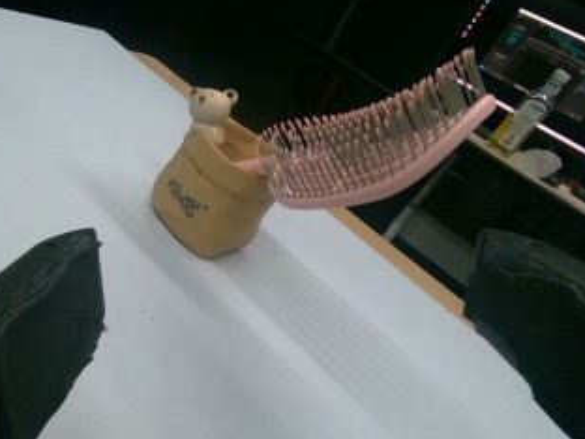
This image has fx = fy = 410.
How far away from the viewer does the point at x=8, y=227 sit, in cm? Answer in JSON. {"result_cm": 21.7}
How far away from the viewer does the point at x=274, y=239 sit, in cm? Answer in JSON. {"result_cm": 36.1}
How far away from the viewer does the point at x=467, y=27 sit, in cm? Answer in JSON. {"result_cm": 145.5}
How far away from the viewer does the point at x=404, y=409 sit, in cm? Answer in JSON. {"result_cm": 27.6}
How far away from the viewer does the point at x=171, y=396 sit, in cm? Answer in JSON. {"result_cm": 19.3}
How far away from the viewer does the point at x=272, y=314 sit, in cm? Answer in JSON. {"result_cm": 28.1}
